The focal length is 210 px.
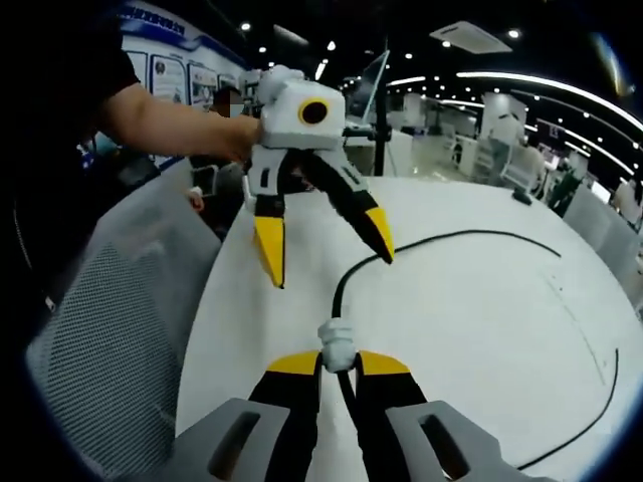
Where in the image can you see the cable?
[442, 235]

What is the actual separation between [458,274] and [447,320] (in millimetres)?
93

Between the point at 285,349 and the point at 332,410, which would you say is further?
the point at 285,349

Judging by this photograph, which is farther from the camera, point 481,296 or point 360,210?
point 481,296

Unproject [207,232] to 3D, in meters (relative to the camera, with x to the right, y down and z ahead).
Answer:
(-0.207, -0.028, 0.319)

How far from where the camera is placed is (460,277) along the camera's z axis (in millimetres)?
270

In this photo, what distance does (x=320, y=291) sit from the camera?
0.257m

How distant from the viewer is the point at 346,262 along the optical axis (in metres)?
0.301

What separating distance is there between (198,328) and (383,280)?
0.240 m

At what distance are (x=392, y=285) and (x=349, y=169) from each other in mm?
154

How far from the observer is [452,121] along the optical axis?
384.0 cm

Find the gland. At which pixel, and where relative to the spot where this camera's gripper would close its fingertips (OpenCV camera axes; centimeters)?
(339,344), offset (0.1, -0.9, -1.7)

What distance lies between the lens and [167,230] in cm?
23.7

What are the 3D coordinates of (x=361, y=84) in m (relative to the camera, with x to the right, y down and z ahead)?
(0.112, -0.579, 0.579)

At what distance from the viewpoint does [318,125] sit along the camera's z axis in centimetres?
16.4

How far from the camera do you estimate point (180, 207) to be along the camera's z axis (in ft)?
0.898

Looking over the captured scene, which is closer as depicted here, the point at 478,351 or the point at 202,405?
the point at 202,405

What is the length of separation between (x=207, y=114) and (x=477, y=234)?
530 mm

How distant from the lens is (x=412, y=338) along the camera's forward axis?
0.201m
